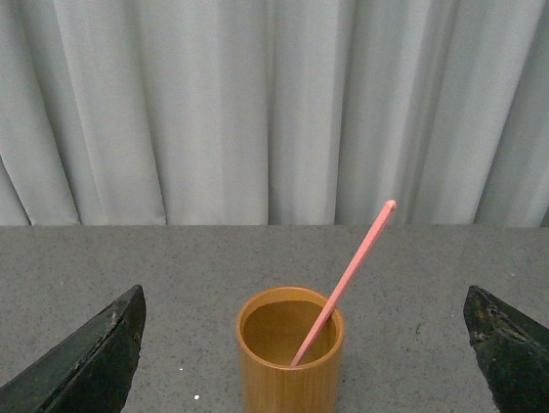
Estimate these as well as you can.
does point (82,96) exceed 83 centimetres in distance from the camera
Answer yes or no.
no

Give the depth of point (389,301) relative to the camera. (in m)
0.491 metres

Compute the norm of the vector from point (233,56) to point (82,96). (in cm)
20.7 centimetres

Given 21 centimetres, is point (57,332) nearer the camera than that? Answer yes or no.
no

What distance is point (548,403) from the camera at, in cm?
7.5 centimetres

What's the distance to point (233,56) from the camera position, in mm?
502 millimetres

